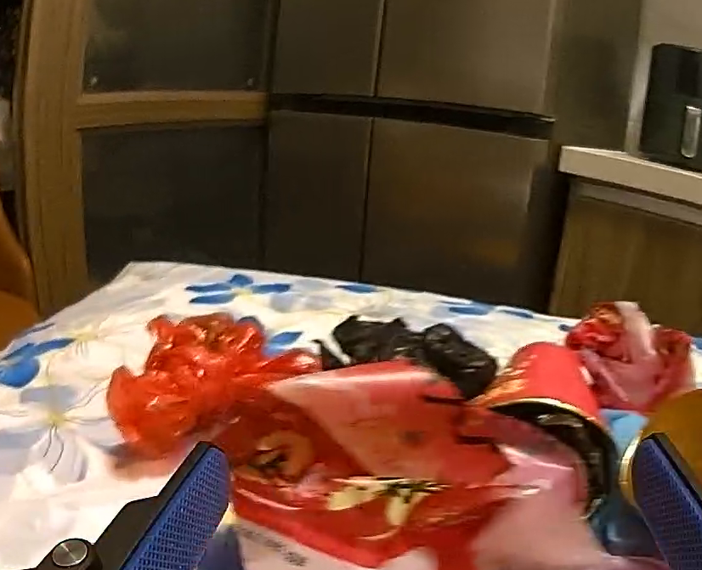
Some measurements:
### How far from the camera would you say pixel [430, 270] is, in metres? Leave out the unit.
1.031

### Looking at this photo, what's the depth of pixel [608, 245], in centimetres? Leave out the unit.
89.8

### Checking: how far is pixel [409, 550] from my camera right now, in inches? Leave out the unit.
5.8

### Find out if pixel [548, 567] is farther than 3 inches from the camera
Yes.

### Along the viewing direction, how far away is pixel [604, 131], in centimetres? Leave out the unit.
109.6

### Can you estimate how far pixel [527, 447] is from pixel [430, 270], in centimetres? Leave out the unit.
85.2

